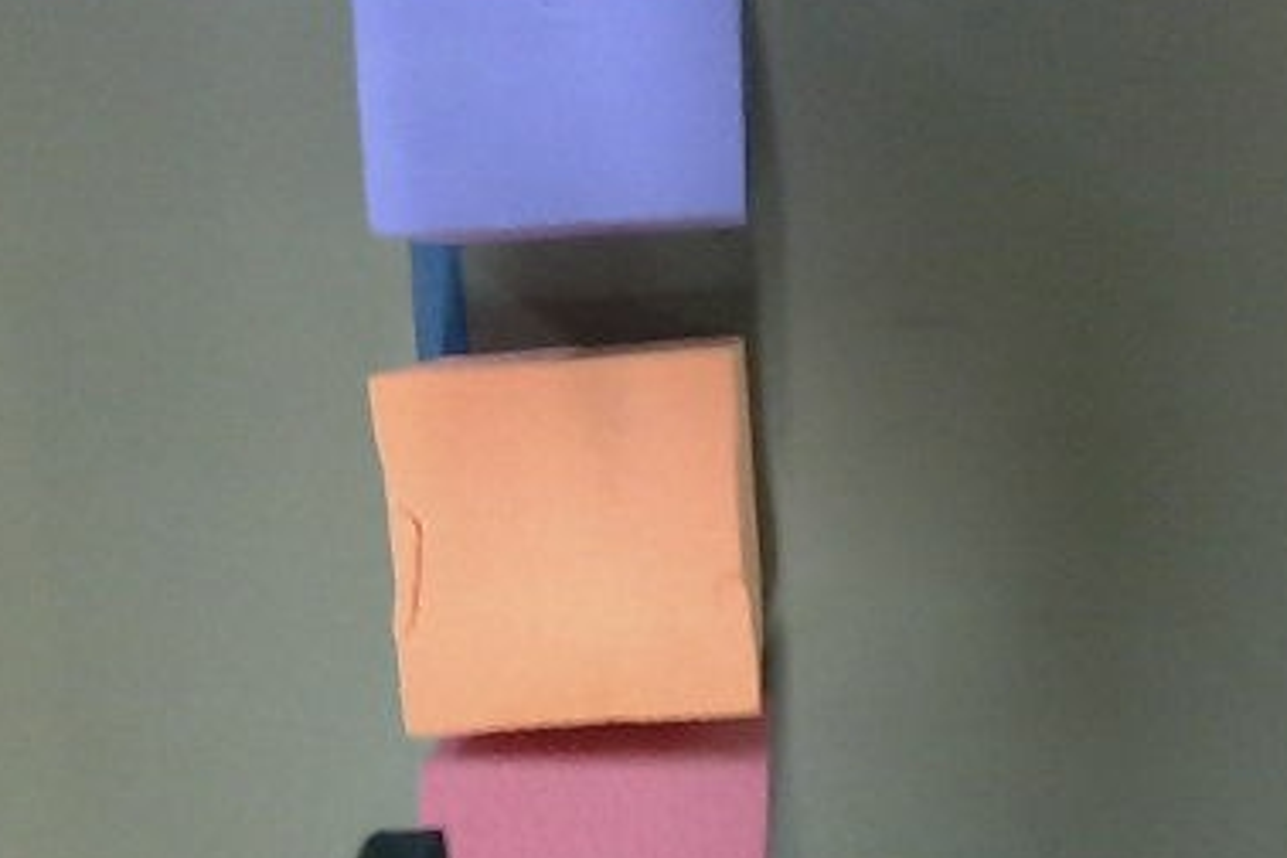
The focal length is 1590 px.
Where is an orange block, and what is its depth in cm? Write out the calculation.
Location: (570, 488)
Opposite edges: (556, 350), (580, 724)
Span in the image = √((580 − 556)² + (724 − 350)²) = 375 px
Real span ≈ 6.2 cm
Depth = focal length × real span ÷ span in the image = 1590 × 6.2 ÷ 375 = 26.3 cm
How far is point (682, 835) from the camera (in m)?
0.275
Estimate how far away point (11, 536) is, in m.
0.324
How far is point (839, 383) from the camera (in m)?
0.317
